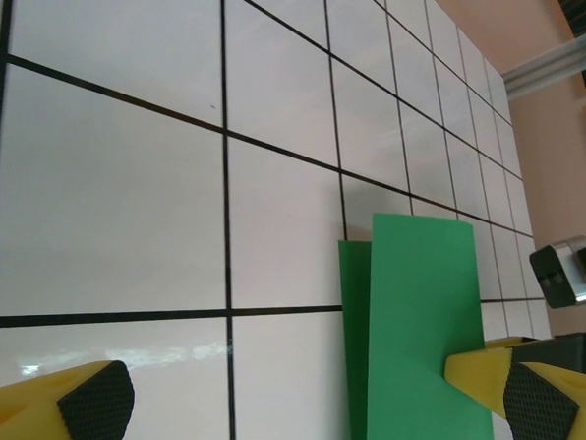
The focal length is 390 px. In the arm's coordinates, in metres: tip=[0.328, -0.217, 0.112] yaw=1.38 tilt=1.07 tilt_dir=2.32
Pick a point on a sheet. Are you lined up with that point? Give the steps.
Sheet: pixel (418, 345)
Going straight down, the gripper lands at: (135, 374)
Gap right in the image ≈ 0.146 m
Gap up in the image ≈ 0.017 m
Image right, in the arm's axes = (cos(yaw), sin(yaw)) = (cos(1.38), sin(1.38)) = (0.190, 0.982)
Image up, in the arm's axes = (-sin(yaw), cos(yaw)) = (-0.982, 0.190)
Move = gap right × image right + gap up × image up = 0.146 × (0.190, 0.982) + 0.017 × (-0.982, 0.190) = (0.011, 0.147) m
Target = tip + move = (0.328, -0.217) + (0.011, 0.147) = (0.339, -0.070) m
Length of the move = √(0.011² + 0.147²) = 0.147 m
Lined up (within 0.02 m)? 0.147 ≥ 0.02, so no
